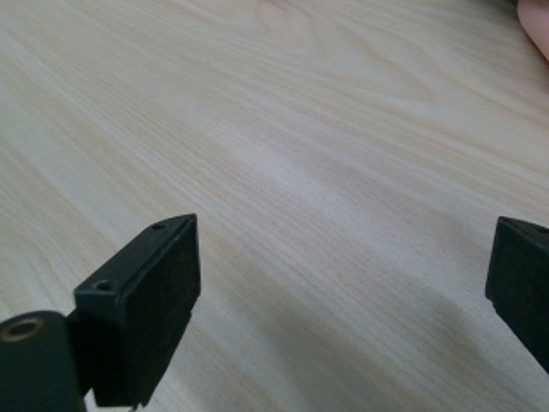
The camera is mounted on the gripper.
- nearer the camera, the point at (91, 361) or the point at (45, 163): the point at (91, 361)
- nearer the camera, the point at (500, 18) or the point at (479, 181): the point at (479, 181)
- nearer the camera, the point at (112, 124) or the point at (150, 196): the point at (150, 196)
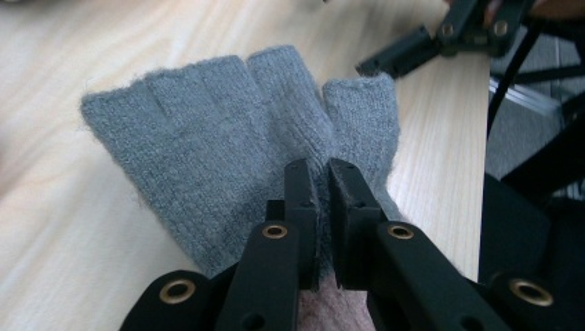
- nearer the camera, the point at (53, 36) or the light grey knit fingerless glove @ (228, 131): the light grey knit fingerless glove @ (228, 131)
- nearer the camera, the point at (210, 213) or the point at (453, 203): the point at (210, 213)
- nearer the camera, the point at (326, 162) or the point at (493, 155): the point at (326, 162)
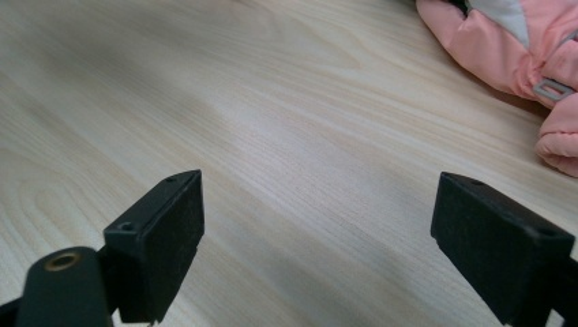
- nearer the camera, the point at (383, 154) or the point at (446, 262): the point at (446, 262)
- nearer the camera, the pink ski glove @ (511, 48) or the point at (440, 87): the pink ski glove @ (511, 48)
